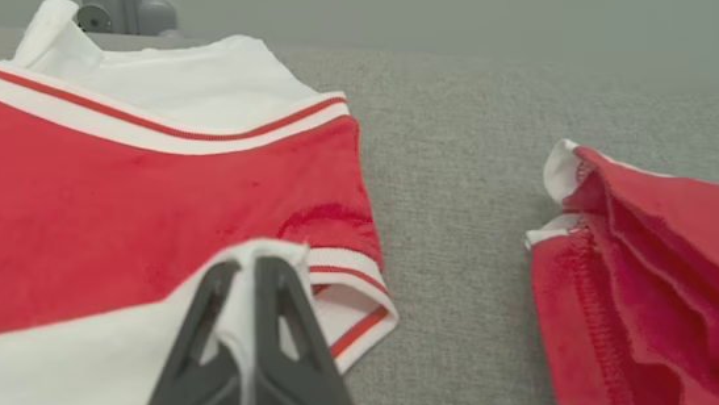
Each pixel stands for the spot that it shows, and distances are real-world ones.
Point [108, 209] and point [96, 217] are 0.005 meters apart.
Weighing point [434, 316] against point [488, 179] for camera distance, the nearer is point [434, 316].
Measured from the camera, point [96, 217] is 0.202 meters away.
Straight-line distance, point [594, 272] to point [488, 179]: 0.076 meters.
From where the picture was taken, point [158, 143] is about 0.234 meters away.
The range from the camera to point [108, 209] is 0.205 meters.
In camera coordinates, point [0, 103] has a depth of 0.231 meters.
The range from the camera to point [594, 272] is 0.191 meters.
